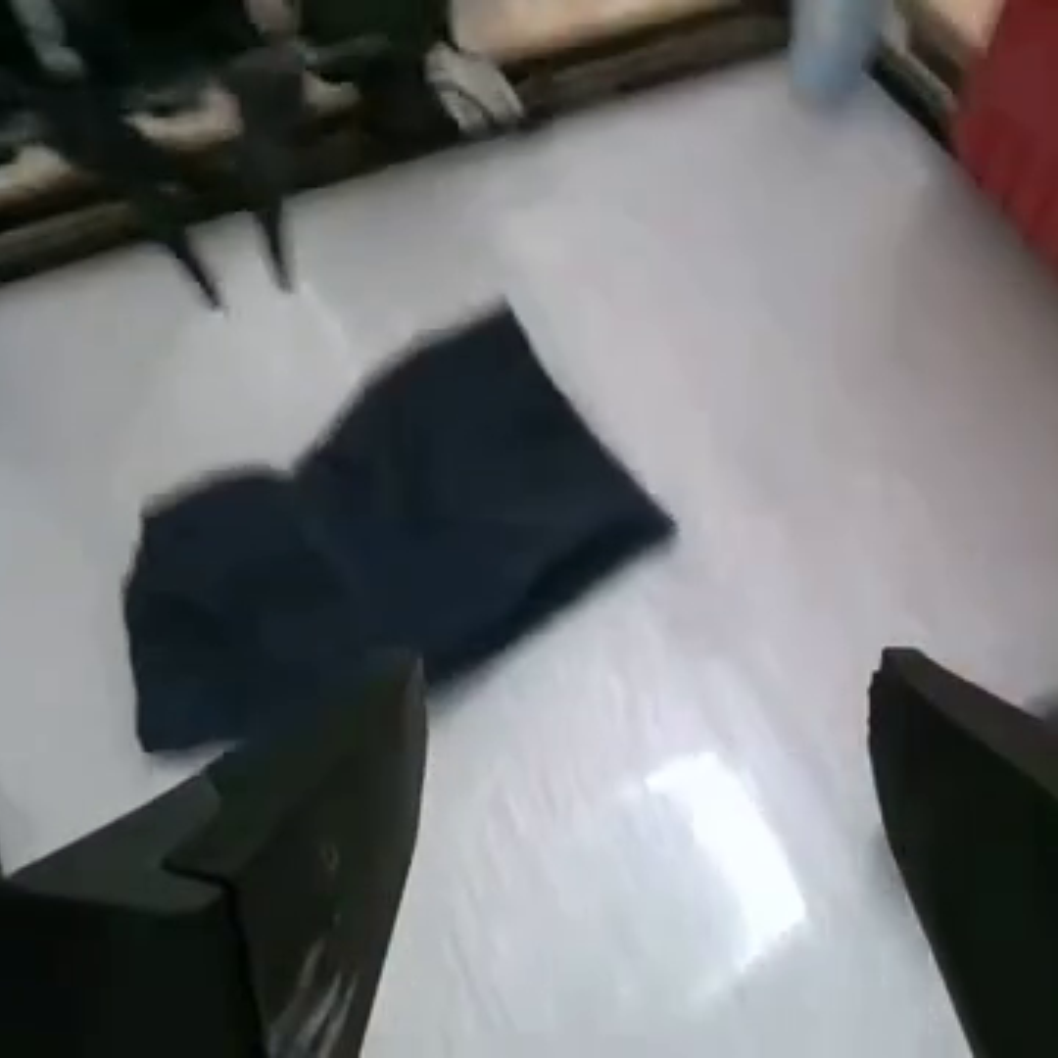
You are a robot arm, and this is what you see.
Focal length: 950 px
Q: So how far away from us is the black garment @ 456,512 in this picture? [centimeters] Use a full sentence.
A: The distance from the camera to the black garment @ 456,512 is 54.3 centimeters.
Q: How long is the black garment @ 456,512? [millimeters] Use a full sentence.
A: The physical length of the black garment @ 456,512 comes to roughly 292 millimeters.
